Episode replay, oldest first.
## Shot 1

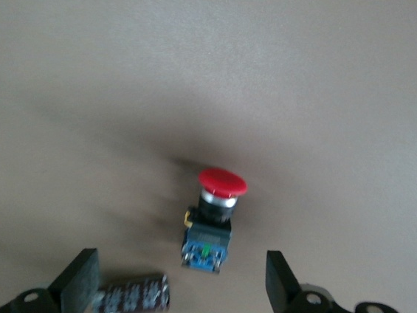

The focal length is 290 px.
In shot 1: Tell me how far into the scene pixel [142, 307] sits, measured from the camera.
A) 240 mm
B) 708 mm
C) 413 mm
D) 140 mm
A) 240 mm
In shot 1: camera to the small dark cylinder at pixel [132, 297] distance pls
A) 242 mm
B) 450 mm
A) 242 mm
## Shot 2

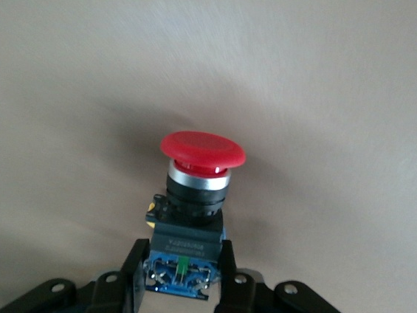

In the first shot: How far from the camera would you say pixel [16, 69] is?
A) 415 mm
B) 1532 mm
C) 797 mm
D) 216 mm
D) 216 mm
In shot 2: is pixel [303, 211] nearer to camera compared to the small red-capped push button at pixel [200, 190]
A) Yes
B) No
B) No
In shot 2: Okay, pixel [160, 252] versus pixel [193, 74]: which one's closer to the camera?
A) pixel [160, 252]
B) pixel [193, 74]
A) pixel [160, 252]
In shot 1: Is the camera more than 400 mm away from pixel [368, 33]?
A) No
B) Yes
A) No
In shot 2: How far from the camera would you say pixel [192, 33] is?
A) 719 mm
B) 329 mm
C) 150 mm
C) 150 mm
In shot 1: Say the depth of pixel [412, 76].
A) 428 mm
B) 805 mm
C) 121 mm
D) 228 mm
D) 228 mm
